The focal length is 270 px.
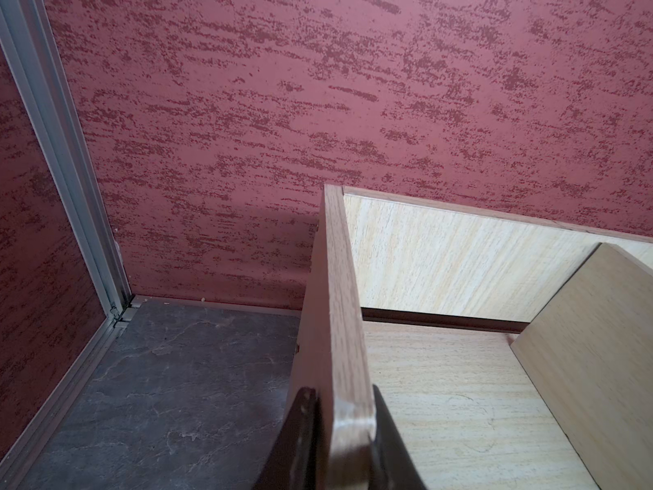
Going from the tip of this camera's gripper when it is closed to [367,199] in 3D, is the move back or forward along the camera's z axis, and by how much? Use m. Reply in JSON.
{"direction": "forward", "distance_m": 0.065}

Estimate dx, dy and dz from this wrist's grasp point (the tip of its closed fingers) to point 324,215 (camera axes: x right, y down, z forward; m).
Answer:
(-0.005, -0.064, 0.051)

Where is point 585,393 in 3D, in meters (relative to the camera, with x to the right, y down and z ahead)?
(0.177, 0.095, 0.180)

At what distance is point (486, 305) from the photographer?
0.209 metres

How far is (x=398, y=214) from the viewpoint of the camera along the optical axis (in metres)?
0.165

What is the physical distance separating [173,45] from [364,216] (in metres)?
0.325

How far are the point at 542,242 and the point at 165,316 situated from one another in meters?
0.543

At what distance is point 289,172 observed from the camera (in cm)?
41.3

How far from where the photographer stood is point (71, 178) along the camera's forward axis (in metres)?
0.382

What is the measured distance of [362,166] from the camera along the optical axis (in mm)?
409

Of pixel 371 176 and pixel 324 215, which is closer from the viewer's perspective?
pixel 324 215

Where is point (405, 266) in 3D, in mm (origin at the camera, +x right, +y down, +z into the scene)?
(55, 13, 186)

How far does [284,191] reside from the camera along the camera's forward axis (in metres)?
0.431

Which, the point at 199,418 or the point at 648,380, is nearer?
the point at 648,380

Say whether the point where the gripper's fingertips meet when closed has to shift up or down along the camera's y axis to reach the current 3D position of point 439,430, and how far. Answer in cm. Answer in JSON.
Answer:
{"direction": "down", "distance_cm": 6.3}

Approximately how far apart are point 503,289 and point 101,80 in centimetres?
48.4

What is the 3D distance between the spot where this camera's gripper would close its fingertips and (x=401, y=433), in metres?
0.108

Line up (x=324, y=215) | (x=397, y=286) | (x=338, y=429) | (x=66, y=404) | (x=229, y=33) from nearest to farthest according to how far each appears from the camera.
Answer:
1. (x=338, y=429)
2. (x=324, y=215)
3. (x=397, y=286)
4. (x=229, y=33)
5. (x=66, y=404)

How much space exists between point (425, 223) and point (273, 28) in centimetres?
29.0

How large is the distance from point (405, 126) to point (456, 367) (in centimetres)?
29.3

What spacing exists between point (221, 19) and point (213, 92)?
7.4 cm

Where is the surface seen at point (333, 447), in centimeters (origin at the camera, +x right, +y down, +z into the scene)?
(0.2, 4.6, 6.6)

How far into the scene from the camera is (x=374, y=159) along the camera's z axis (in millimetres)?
403

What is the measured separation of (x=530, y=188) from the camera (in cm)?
43.4

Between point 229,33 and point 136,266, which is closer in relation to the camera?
point 229,33

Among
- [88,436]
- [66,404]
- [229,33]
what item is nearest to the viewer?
[229,33]

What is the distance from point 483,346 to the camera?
237 millimetres
